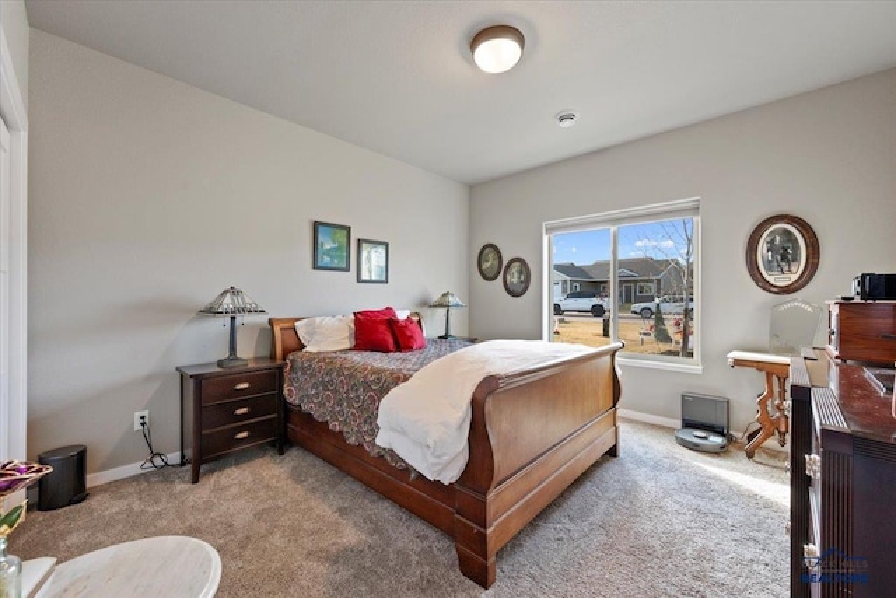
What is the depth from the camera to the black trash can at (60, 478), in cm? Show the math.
Opposite edges: (61, 446), (61, 508)
Actual size across the line of sight ≈ 35.8 cm
Apparent size = 508 − 446 = 62 px
Focal length ≈ 350 px
Distance from the camera = focal length × actual size ÷ apparent size = 350 × 35.8 ÷ 62 = 202.1 cm
